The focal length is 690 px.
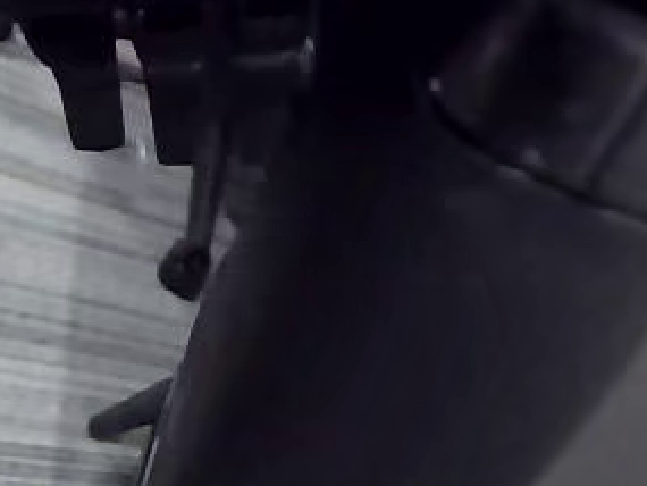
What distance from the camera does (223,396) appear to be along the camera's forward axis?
0.07 metres

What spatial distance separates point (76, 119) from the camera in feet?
0.47

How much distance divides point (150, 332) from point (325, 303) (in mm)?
735

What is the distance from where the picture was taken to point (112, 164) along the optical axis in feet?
2.64

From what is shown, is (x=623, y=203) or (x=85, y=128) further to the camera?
(x=85, y=128)

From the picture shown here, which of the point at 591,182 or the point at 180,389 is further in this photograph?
the point at 180,389

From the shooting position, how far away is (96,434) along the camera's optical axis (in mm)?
679

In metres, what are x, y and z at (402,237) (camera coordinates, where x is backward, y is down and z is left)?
(-0.057, 0.000, -0.006)

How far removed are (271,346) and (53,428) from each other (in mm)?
657

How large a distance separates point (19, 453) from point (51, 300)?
0.486 ft

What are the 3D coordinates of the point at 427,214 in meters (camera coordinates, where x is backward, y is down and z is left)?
(-0.056, -0.002, -0.008)

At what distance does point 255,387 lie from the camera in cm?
6.9

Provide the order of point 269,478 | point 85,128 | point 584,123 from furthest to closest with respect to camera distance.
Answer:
1. point 85,128
2. point 269,478
3. point 584,123

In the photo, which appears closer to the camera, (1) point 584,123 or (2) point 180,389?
(1) point 584,123

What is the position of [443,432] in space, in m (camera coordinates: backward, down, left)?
(-0.065, 0.017, -0.010)

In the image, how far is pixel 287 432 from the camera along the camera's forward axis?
0.226 ft

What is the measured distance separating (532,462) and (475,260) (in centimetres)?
2.2

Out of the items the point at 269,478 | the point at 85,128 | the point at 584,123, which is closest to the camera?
the point at 584,123

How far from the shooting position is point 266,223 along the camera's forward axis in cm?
6.4

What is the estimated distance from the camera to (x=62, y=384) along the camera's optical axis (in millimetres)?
668

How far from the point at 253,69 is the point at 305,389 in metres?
0.07

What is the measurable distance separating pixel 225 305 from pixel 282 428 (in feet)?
0.04

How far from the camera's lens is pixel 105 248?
75.7cm
